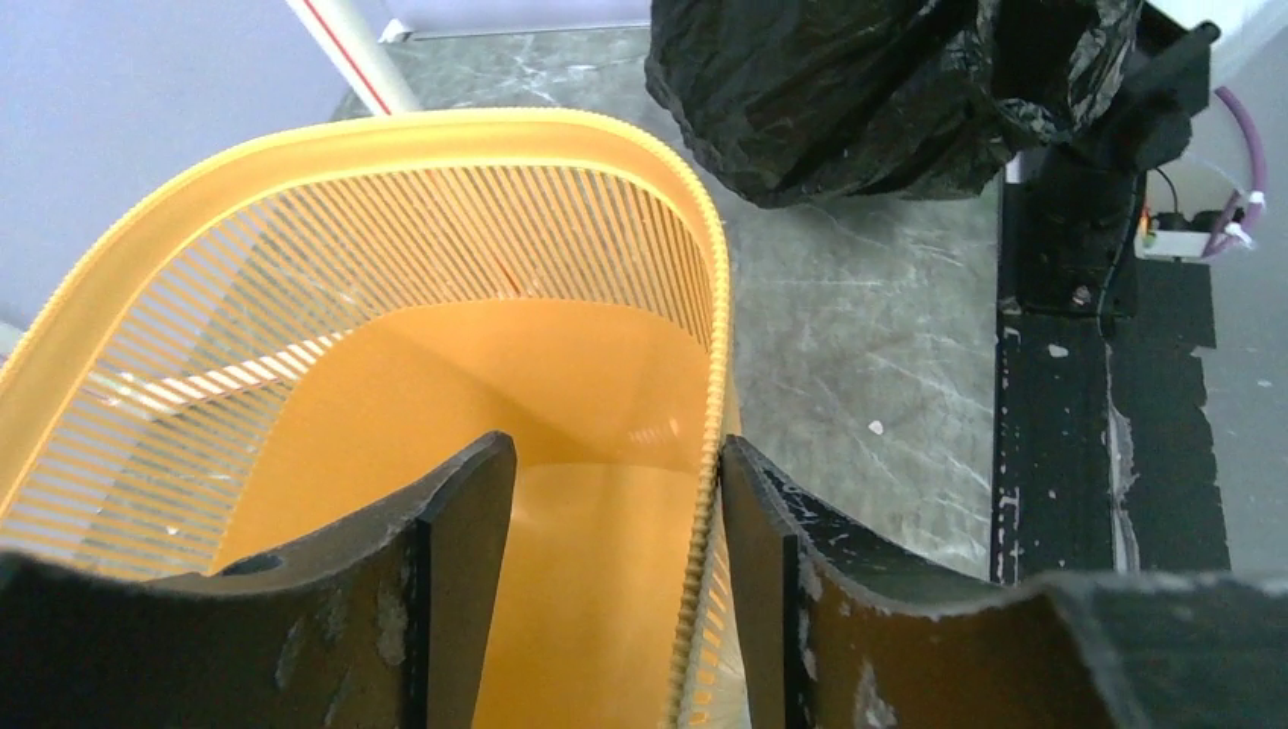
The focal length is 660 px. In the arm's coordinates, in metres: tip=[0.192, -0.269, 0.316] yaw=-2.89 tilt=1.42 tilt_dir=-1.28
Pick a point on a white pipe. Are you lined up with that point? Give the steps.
White pipe: pixel (381, 99)
Where the gripper would land if it went straight down: (749, 637)
Gap right in the picture ≈ -0.149 m
Gap up in the picture ≈ 0.232 m
Picture right, in the arm's axes = (cos(yaw), sin(yaw)) = (cos(-2.89), sin(-2.89)) = (-0.969, -0.249)
Picture up, in the arm's axes = (-sin(yaw), cos(yaw)) = (0.249, -0.969)
Move = gap right · picture right + gap up · picture up = -0.149 · (-0.969, -0.249) + 0.232 · (0.249, -0.969) = (0.202, -0.188) m
New position = tip + move = (0.192, -0.269) + (0.202, -0.188) = (0.394, -0.457) m
Distance to move = √(0.202² + (-0.188)²) = 0.276 m
Lined up (within 0.02 m)? 0.276 ≥ 0.02, so no
